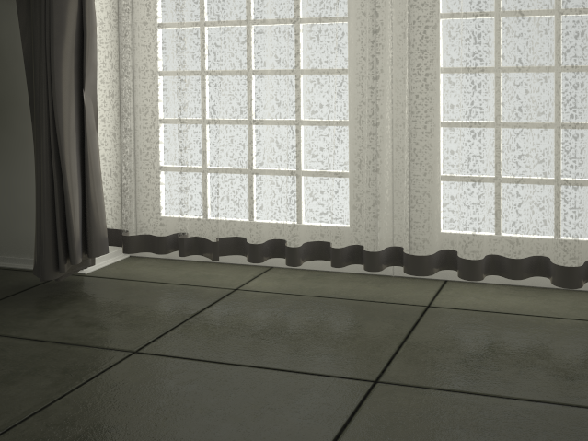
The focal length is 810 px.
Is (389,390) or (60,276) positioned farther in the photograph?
(60,276)

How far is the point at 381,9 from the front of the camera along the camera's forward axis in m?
2.17

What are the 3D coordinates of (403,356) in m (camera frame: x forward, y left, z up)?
(1.93, -0.25, -0.31)

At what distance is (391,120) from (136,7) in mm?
866

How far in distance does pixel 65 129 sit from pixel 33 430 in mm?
993

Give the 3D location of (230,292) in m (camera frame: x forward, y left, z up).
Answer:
(2.49, 0.19, -0.21)

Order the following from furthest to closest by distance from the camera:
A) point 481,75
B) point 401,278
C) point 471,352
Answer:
point 401,278
point 481,75
point 471,352

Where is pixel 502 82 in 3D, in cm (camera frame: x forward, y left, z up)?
(216, -56, 37)

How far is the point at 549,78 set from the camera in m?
2.13

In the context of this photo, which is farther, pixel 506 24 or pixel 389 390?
pixel 506 24

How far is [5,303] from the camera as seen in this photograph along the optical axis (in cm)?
241

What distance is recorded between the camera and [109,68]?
102 inches

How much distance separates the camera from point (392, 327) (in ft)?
7.03

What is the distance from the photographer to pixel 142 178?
2.55 m

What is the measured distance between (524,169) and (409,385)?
716 mm

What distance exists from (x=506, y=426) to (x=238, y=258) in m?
1.42

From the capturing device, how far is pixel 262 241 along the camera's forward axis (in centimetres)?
243

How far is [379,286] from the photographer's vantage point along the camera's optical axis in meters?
2.53

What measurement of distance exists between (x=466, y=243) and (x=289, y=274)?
70 centimetres

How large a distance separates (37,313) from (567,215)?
1.44m

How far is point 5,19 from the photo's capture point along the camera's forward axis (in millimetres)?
2715

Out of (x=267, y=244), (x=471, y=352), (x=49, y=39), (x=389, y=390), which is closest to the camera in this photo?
(x=389, y=390)
